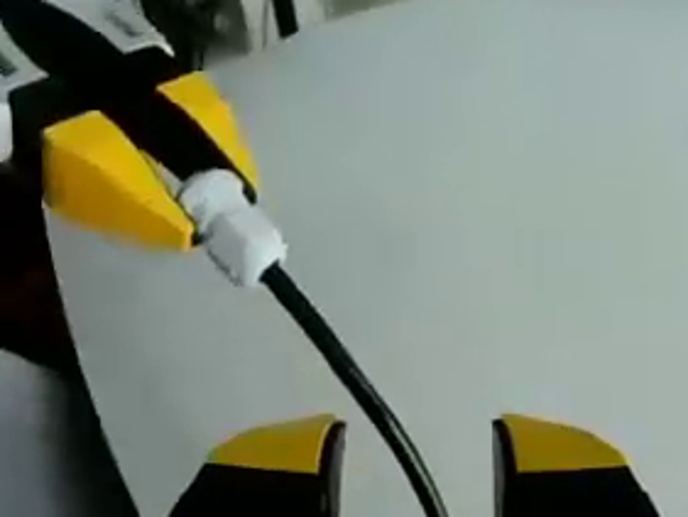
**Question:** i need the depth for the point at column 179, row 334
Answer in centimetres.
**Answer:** 33.5 centimetres

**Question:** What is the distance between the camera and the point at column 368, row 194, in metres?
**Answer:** 0.406 metres

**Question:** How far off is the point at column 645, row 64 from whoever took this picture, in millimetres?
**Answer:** 502 millimetres

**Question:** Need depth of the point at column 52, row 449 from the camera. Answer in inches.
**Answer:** 11.6 inches

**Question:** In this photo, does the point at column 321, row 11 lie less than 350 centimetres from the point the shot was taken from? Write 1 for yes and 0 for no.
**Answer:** 1

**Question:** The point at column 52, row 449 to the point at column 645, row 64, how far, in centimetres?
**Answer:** 68.6 centimetres

